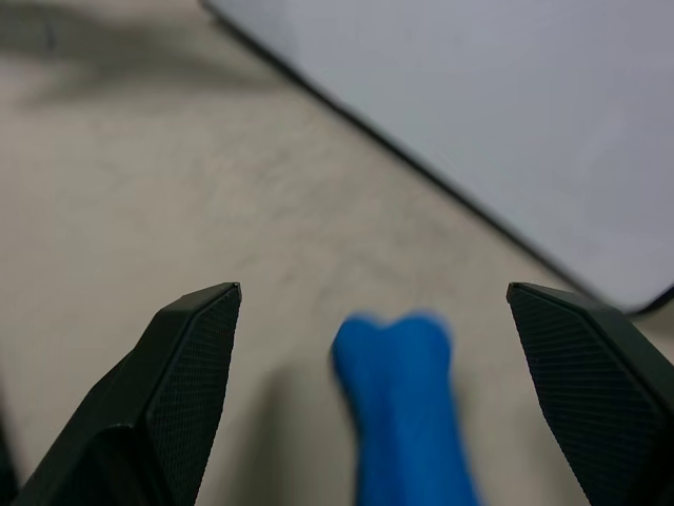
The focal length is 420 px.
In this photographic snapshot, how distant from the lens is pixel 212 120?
0.21m

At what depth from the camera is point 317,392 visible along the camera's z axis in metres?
0.13

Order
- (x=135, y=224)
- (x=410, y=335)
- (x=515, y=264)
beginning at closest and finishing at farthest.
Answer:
(x=410, y=335), (x=135, y=224), (x=515, y=264)

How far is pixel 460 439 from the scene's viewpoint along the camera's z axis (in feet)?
0.36

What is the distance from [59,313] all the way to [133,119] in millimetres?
106

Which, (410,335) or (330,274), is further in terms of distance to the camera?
(330,274)

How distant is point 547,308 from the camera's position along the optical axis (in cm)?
8.5

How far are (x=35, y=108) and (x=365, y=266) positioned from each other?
0.16 meters

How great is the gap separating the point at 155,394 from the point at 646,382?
0.07m

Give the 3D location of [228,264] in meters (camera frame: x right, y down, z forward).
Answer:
(-0.038, 0.004, 0.154)

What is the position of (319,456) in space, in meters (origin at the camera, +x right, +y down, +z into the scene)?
(-0.003, 0.057, 0.115)

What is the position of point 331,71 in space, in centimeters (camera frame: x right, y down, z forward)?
(0.0, -10.0, 22.8)

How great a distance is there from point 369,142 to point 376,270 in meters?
0.09

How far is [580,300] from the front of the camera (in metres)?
0.08

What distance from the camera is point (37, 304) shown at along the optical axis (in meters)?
0.13

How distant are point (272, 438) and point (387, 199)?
4.69 inches

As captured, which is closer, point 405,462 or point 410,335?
point 405,462

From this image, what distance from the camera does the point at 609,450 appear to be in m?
0.07

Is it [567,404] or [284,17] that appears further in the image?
[284,17]

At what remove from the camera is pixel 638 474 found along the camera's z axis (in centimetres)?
6.1

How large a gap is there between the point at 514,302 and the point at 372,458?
0.180 feet

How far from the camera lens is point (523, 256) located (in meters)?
0.19

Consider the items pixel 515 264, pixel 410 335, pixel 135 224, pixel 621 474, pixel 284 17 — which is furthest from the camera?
pixel 284 17
